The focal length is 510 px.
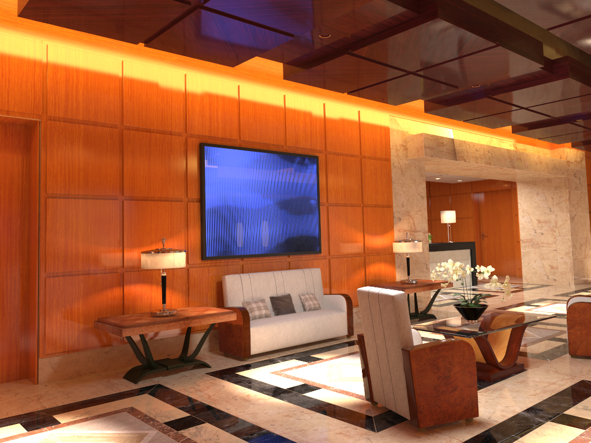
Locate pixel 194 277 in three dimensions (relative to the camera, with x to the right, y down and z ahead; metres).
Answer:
(-1.23, 0.93, 6.20)

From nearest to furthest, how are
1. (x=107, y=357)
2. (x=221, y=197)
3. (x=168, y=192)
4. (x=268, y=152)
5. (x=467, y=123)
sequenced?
(x=107, y=357)
(x=168, y=192)
(x=221, y=197)
(x=268, y=152)
(x=467, y=123)

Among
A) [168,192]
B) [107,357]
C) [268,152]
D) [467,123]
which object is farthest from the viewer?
[467,123]

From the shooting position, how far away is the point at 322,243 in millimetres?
7648

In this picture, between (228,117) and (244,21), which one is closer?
(244,21)

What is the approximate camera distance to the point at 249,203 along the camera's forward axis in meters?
6.76

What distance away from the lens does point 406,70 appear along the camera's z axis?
6.06 metres

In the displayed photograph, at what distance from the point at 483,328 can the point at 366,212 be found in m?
3.85

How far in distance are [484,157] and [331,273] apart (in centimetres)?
467

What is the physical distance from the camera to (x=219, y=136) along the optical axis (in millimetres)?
6587

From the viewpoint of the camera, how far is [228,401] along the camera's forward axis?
14.2ft

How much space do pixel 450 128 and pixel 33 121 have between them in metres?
7.69

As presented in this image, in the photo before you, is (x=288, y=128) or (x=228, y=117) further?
(x=288, y=128)

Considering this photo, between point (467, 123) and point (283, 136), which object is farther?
point (467, 123)

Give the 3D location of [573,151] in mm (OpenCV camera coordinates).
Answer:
(7300, -1305, 13433)

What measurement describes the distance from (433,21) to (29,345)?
199 inches

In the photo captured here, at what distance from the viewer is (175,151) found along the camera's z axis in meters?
6.16

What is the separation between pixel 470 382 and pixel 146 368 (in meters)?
3.15

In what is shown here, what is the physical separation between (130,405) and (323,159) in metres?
4.59

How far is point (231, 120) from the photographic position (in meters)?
6.74

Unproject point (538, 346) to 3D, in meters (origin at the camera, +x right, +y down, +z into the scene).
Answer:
(2.89, 1.73, 6.07)

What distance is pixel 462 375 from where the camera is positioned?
3645 millimetres

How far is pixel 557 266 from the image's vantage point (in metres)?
13.1
